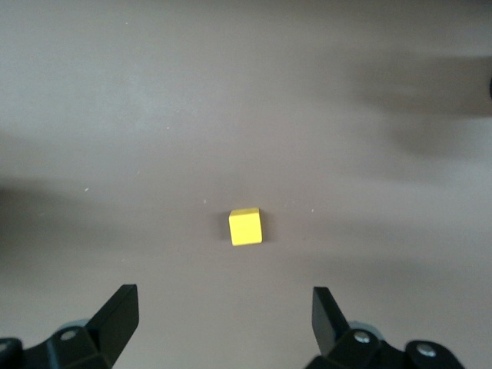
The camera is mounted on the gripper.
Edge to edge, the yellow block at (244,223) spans 5.1 cm.
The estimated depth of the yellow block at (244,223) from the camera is 48.2 cm.
